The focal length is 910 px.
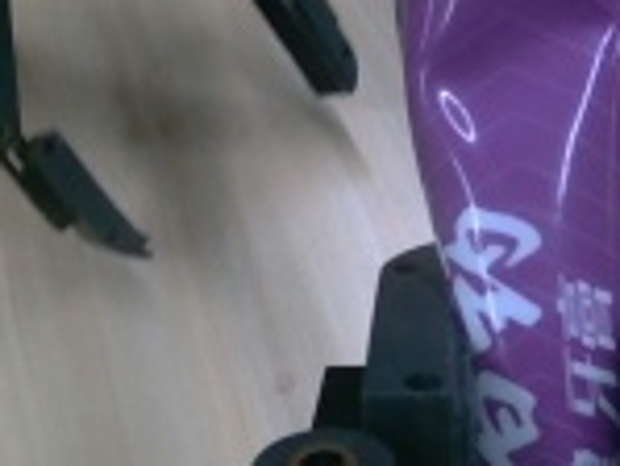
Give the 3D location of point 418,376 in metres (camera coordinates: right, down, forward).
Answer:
(0.009, 0.012, 0.077)

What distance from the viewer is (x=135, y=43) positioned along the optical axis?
0.332 m

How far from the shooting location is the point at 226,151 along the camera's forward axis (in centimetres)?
29.4

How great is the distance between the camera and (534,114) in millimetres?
79

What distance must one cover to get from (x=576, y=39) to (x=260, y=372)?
0.180 meters

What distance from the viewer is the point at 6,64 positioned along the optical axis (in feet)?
0.748

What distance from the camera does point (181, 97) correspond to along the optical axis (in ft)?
1.023

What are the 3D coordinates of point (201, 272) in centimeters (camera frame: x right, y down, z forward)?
(-3.0, 1.2, 26.8)

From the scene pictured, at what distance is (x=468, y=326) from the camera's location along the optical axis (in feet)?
0.279

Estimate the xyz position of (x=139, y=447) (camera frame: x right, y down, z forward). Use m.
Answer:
(-0.042, 0.055, 0.239)

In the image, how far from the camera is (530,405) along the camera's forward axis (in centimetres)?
8.2

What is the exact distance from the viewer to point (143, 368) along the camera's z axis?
0.253 meters

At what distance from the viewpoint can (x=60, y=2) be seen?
35.1 centimetres

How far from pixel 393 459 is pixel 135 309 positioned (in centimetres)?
20.3
